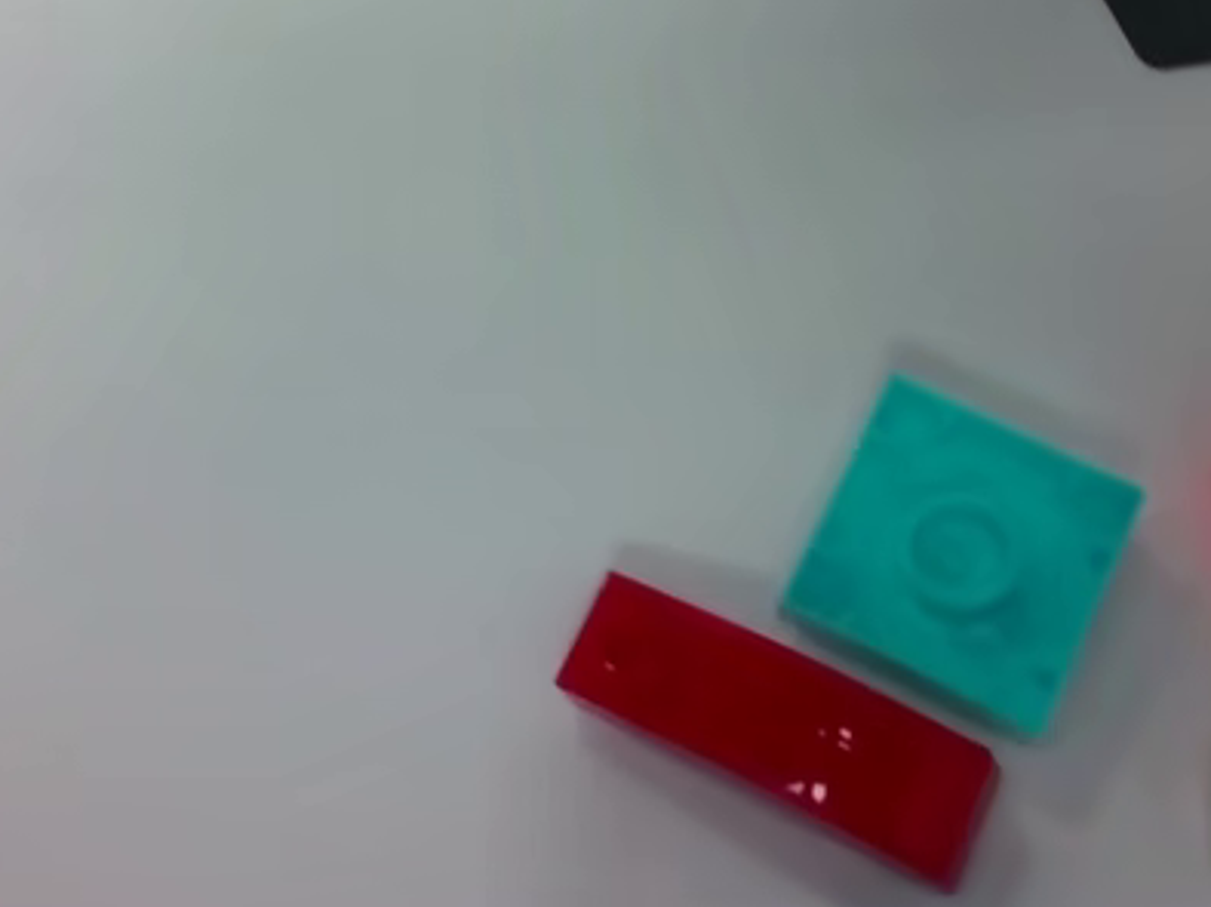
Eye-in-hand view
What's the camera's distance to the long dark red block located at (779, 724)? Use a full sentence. The range from the camera to the long dark red block located at (779, 724) is 21.0 cm.
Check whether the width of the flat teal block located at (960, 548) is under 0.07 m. yes
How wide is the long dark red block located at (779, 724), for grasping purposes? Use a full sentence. The width of the long dark red block located at (779, 724) is 1.5 cm.
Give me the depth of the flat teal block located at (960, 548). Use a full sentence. Along the camera's viewing axis, the flat teal block located at (960, 548) is 21.5 cm out.
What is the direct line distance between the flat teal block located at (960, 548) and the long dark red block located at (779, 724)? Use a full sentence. The flat teal block located at (960, 548) and the long dark red block located at (779, 724) sit about 2.9 cm from each other.
